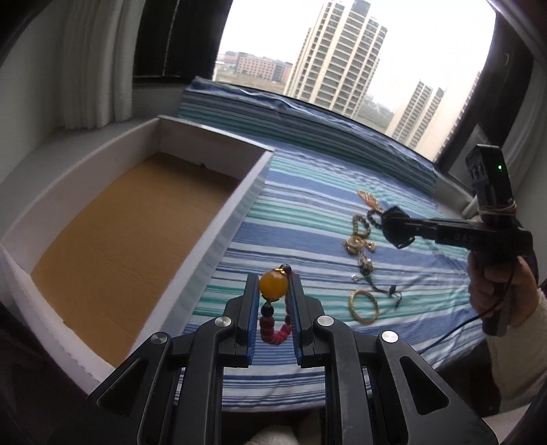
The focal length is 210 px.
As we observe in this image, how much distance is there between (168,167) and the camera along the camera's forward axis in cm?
44.1

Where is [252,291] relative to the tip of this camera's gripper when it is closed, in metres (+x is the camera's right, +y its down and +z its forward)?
(-0.009, -0.002, -0.029)

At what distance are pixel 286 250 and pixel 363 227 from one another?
241 mm

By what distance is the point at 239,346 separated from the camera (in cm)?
7.0

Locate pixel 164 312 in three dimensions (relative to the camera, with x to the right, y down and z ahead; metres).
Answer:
(-0.097, 0.077, 0.161)

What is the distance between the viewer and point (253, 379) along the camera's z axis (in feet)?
0.710

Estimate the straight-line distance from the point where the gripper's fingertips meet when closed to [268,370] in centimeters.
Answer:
18.2

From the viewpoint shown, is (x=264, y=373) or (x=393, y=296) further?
(x=393, y=296)

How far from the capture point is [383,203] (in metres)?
0.615

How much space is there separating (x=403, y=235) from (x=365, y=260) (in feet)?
0.667

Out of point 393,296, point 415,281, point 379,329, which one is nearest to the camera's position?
point 379,329

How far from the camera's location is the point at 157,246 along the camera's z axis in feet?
0.999

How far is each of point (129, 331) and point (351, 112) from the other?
3.383ft

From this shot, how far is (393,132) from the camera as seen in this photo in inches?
33.12

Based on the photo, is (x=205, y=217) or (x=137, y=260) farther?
(x=205, y=217)

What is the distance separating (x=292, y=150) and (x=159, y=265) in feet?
1.815

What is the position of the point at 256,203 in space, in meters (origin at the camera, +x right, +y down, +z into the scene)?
(-0.031, -0.050, 0.447)

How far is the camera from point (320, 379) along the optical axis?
0.234m

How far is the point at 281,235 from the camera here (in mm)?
403

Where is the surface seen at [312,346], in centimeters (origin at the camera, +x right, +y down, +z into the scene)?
(1.6, 4.5, 7.0)

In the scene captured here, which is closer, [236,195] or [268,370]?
[268,370]

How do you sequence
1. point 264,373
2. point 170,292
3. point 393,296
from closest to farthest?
point 170,292 < point 264,373 < point 393,296

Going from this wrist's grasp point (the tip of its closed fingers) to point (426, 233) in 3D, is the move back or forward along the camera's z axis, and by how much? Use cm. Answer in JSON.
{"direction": "forward", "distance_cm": 5.2}

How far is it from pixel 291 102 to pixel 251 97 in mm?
158

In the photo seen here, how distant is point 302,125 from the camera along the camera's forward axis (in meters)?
0.682

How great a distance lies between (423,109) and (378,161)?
45.1 centimetres

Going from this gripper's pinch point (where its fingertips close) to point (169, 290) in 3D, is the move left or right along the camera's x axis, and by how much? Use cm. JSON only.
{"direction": "left", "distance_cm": 9.6}
